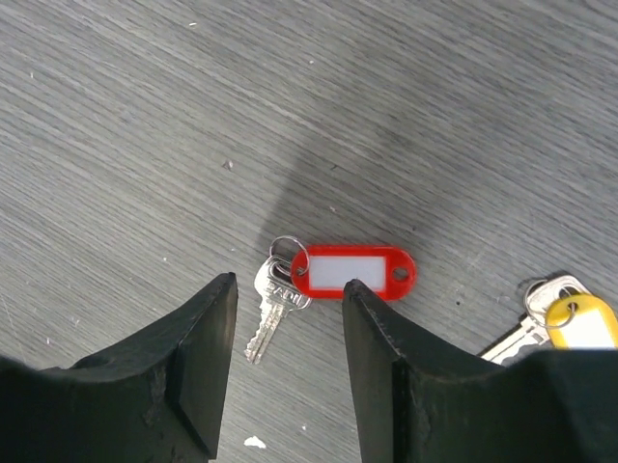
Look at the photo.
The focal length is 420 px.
If the red tag @ <330, 264> and the yellow tag @ <592, 332> got mixed up and traded places, where would the red tag @ <330, 264> sit relative to the yellow tag @ <592, 332> afterward, right or left?
Right.

To pan the camera from the silver key @ <282, 299> toward the yellow tag @ <592, 332>, which way should it not turn, left or right?
Left.

